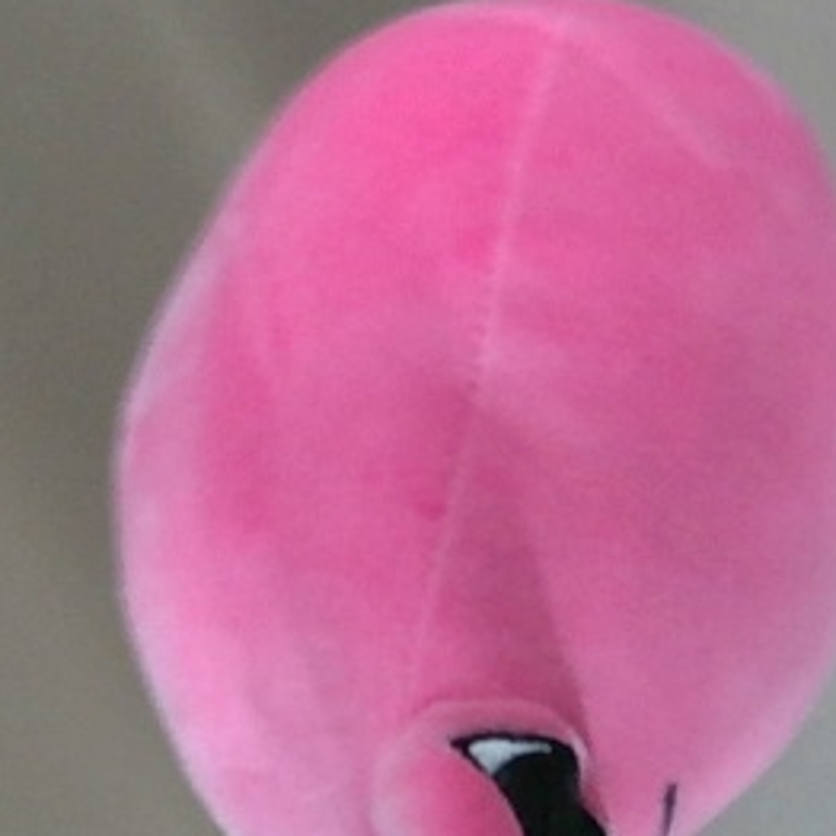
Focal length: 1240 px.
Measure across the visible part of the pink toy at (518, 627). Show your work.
Real span ~ 11.1 cm
Edges: (128, 403), (762, 767)
Span in pixels = sqrt((762 - 128)**2 + (767 - 403)**2) = 731 px
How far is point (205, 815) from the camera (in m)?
0.597
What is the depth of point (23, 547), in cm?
51.2
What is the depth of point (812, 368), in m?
0.185
